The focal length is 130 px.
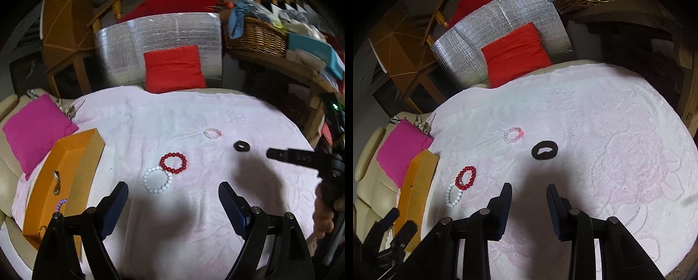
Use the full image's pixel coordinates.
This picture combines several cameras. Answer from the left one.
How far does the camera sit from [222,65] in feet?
2.854

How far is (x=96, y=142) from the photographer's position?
0.328 metres

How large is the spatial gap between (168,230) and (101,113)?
0.624 meters

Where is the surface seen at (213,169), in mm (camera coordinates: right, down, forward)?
(86, 46, 269)

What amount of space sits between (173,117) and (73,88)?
0.953m

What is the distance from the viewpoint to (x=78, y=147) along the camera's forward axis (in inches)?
14.86

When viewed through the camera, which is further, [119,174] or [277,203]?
[119,174]

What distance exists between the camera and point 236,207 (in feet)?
0.245

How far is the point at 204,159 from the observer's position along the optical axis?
0.291 m

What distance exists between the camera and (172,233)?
0.187 metres

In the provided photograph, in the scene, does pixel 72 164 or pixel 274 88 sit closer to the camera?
pixel 72 164

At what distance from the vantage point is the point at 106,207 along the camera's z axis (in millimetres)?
73

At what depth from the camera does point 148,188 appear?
10.06 inches

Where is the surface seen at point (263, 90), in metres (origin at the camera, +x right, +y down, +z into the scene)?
(0.726, -0.456, 0.790)

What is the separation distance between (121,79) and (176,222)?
3.739 ft

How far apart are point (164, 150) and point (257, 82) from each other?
3.471 ft

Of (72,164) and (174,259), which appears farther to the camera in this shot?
(72,164)
